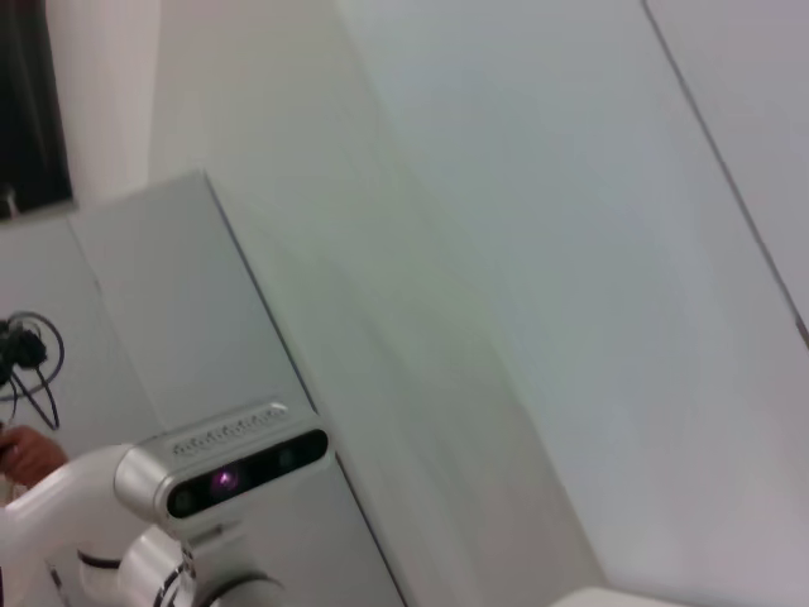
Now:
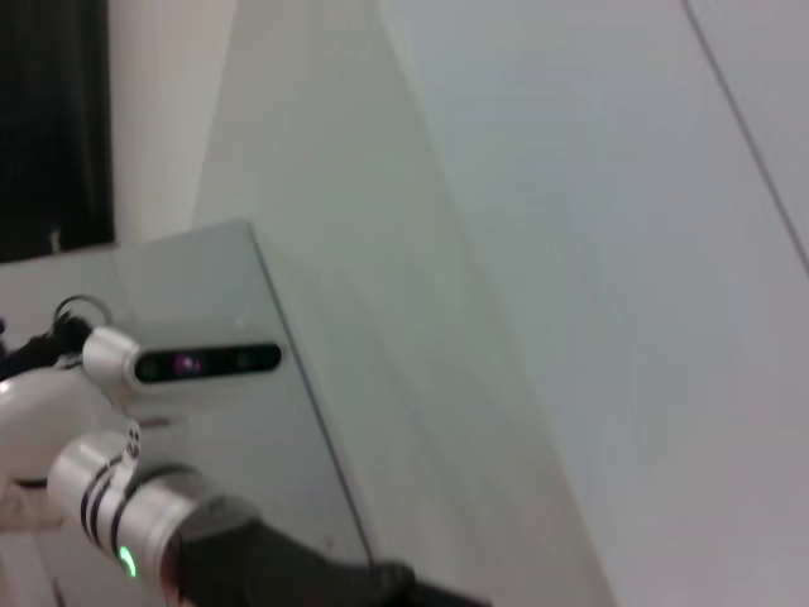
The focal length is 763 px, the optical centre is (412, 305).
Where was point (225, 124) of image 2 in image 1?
[170, 73]
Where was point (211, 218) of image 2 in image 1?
[168, 170]
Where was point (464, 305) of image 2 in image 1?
[427, 248]
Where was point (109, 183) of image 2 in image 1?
[60, 139]
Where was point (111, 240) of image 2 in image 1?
[69, 197]
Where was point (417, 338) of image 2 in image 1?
[385, 282]
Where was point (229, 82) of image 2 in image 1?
[168, 29]
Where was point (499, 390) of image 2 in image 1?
[468, 329]
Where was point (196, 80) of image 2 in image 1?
[135, 28]
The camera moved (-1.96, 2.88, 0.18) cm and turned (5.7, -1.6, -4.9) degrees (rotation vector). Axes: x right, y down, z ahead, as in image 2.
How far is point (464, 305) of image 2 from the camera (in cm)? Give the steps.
Match in image 1: (427, 248)
Lens distortion: small
Without the rotation = (427, 248) rotated by (-5.7, 1.6, 4.9) degrees = (450, 326)
Shift in y = 326 - 305 = 21 px
Pixels from centre = 326 - 305 = 21 px
Depth = (focal length * move down - pixels from centre * move ahead) / shift = (763 * 2.88 - 21 * 0.18) / 21 = (2197.44 - 3.78) / 21 = 2193.66 / 21 = 104.5 cm
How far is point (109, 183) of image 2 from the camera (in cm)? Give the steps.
Match in image 1: (60, 139)
Lens distortion: small
Without the rotation = (60, 139) rotated by (-5.7, 1.6, 4.9) degrees = (103, 191)
Shift in y = 191 - 183 = 8 px, too small to triangulate
Estimated depth: about 277.8 cm
